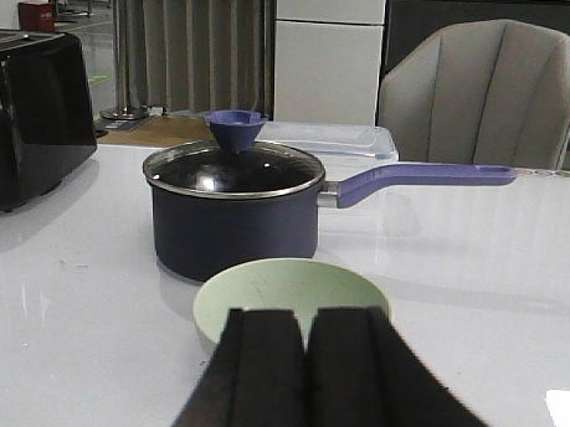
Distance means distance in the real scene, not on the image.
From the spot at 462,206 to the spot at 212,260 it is 36 cm.
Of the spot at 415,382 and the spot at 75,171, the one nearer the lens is the spot at 415,382.
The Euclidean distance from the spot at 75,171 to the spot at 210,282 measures 45 cm.
